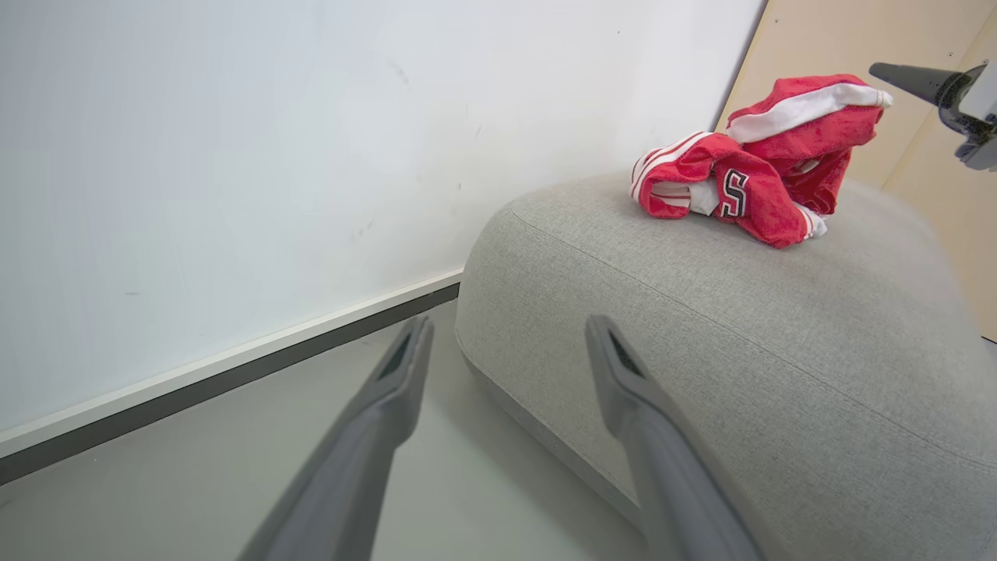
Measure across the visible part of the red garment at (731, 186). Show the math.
True size: about 15.7 cm
Edge pixels: (637, 162), (791, 201)
Size in pixels = sqrt((791 - 637)^2 + (201 - 162)^2) = 159 px
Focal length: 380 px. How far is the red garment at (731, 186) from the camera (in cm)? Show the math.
Depth = focal length * true size / size in pixels = 380 * 15.7 / 159 = 37.5 cm
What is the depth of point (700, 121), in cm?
135.6
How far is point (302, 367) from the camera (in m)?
0.613
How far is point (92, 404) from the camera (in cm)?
42.3
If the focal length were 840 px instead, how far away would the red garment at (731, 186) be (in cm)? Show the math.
Depth = focal length * true size / size in pixels = 840 * 15.7 / 159 = 82.9 cm
